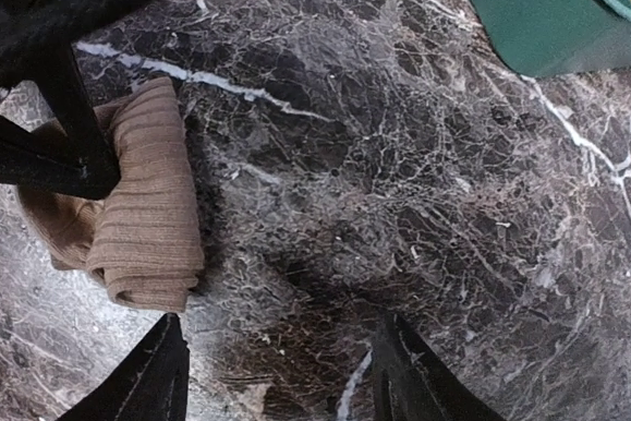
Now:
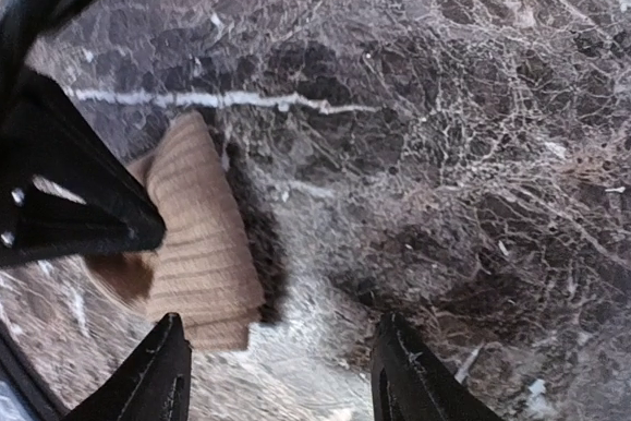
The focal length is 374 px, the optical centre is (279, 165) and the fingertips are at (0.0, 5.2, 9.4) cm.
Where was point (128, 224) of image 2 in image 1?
[84, 164]
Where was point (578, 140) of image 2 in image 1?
[480, 181]
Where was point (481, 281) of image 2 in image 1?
[393, 277]
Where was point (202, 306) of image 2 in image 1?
[152, 257]
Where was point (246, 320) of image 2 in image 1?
[190, 280]
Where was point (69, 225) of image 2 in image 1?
[20, 150]
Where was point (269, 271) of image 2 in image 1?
[206, 241]
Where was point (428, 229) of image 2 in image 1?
[356, 226]
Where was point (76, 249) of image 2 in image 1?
[24, 175]
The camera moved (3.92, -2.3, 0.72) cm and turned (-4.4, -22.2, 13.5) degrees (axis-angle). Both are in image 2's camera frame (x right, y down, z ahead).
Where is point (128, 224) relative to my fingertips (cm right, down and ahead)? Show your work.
Match in image 1: (84, 164)
Lens distortion: noticeable, but triangulation still works here
Corrected for the turn = (84, 164) rotated by (4.4, 22.2, -13.5) degrees = (244, 161)
Disparity in x = 244 - 128 = 116 px
Pixels from centre = 244 - 279 = -35 px
Depth = (focal length × move right - pixels from centre × move ahead) / disparity = (374 × 3.92 - (-35) × 0.72) / 116 = (1466.08 - (-25.2)) / 116 = 1491.28 / 116 = 12.9 cm
Right of the camera ≈ -5.6 cm
Down from the camera ≈ 2.2 cm
Offset = (right, down, depth) - fingertips = (-5.6, 2.2, 12.9) - (0.0, 5.2, 9.4) = (-5.6, -3.0, 3.5) cm
Is that point where the fingertips would close? no
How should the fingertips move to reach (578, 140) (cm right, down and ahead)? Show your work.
Match in image 1: (480, 181)
Lens distortion: too large to triangulate
Depth ≈ 10.5 cm
Right of the camera ≈ 10.8 cm
Down from the camera ≈ -0.9 cm
Offset = (right, down, depth) - fingertips = (10.8, -0.9, 10.5) - (0.0, 5.2, 9.4) = (10.8, -6.1, 1.1) cm
Is that point where the fingertips would close? no
